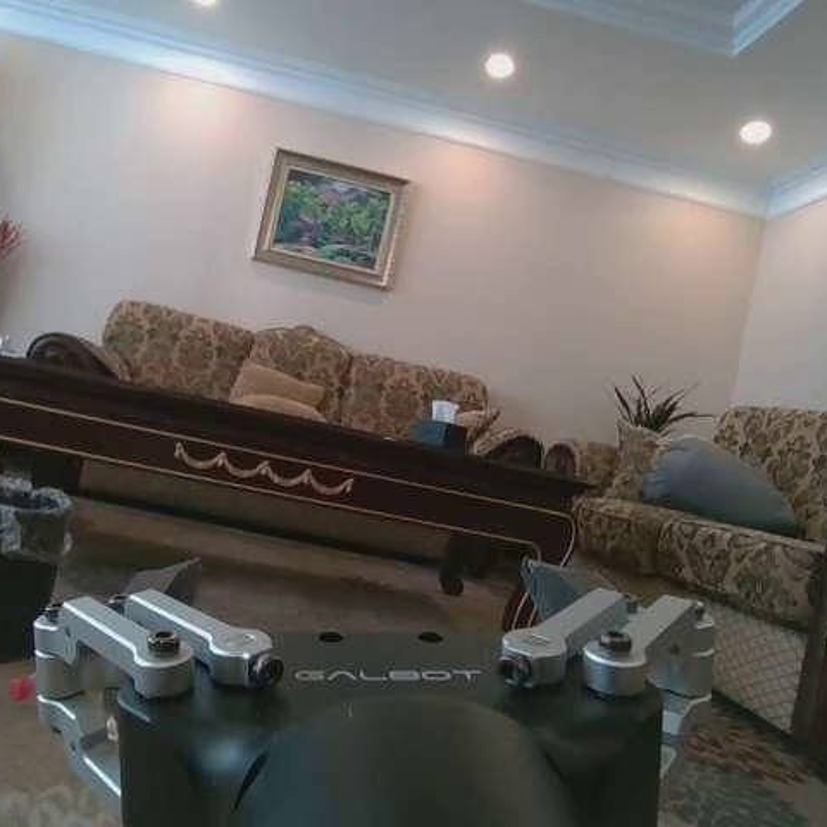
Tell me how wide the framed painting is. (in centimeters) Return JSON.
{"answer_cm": 79}
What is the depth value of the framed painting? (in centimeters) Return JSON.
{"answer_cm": 392}
